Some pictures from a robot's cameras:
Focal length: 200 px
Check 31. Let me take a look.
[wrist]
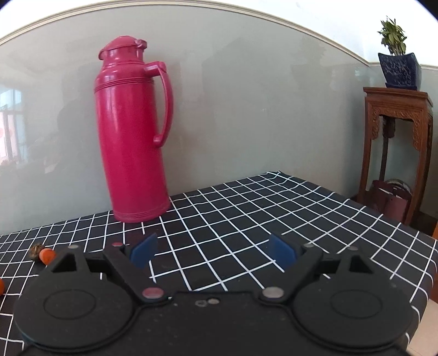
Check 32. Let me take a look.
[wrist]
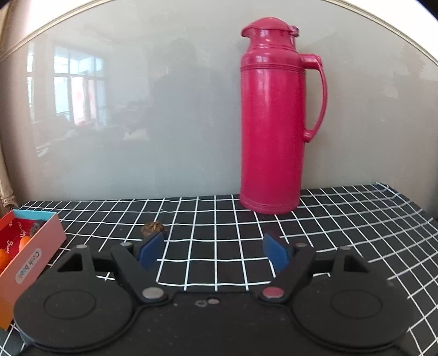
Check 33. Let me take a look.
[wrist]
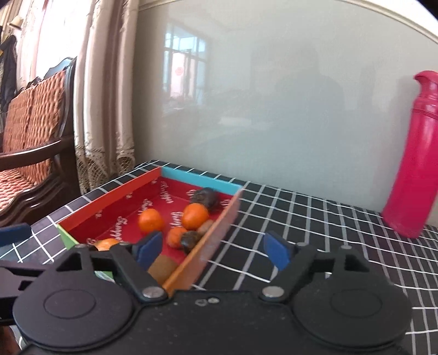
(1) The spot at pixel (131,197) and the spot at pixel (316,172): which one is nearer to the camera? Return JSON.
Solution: {"estimate": "spot at pixel (131,197)"}
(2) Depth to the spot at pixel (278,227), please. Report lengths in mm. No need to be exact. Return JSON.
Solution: {"estimate_mm": 343}
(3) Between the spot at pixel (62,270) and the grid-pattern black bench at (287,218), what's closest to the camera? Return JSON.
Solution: {"estimate": "spot at pixel (62,270)"}
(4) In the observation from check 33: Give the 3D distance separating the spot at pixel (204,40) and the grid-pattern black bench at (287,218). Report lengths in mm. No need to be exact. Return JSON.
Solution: {"estimate_mm": 508}
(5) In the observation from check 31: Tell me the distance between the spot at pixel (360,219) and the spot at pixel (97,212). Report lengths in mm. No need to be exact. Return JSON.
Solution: {"estimate_mm": 601}
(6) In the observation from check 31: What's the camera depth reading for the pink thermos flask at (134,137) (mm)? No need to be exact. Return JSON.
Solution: {"estimate_mm": 356}
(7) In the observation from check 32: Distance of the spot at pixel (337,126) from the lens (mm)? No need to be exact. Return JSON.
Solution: {"estimate_mm": 452}
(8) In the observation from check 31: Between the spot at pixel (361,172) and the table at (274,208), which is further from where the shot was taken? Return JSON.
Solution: {"estimate": "spot at pixel (361,172)"}
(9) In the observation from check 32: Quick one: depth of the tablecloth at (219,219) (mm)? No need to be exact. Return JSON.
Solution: {"estimate_mm": 385}
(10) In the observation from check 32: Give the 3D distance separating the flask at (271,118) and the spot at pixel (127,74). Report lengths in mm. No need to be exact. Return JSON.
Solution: {"estimate_mm": 344}
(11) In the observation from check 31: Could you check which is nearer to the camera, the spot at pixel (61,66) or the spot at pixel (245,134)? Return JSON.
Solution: {"estimate": "spot at pixel (61,66)"}
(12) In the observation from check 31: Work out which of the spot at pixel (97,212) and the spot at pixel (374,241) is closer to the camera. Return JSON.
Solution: {"estimate": "spot at pixel (374,241)"}
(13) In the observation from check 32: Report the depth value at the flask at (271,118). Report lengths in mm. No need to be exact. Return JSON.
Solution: {"estimate_mm": 338}
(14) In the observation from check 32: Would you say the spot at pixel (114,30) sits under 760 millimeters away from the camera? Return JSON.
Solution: {"estimate": true}
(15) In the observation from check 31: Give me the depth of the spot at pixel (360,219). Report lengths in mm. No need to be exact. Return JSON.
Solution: {"estimate_mm": 315}
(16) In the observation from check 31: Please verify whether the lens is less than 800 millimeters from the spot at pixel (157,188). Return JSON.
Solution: {"estimate": true}
